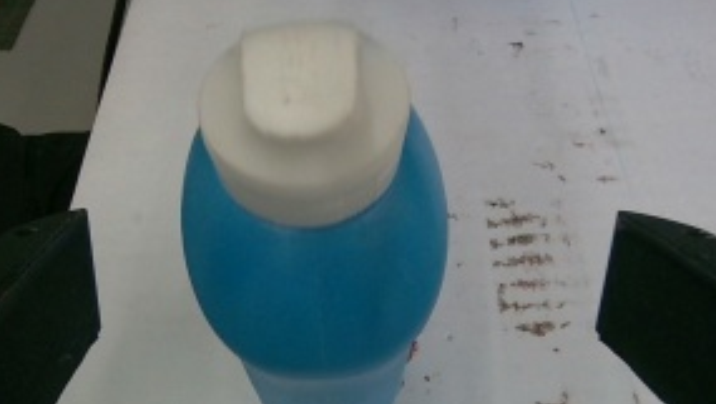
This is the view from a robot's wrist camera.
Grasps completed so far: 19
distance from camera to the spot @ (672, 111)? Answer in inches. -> 12.9
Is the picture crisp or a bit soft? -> The picture is a bit soft and grainy, without crisp fine detail.
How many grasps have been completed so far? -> 19 grasps
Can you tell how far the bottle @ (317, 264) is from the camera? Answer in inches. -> 3.4
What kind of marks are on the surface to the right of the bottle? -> There are reddish-brown smudges, some of them in a column of short horizontal streaks.
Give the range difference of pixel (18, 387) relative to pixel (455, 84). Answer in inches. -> -10.5
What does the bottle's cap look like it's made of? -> White plastic
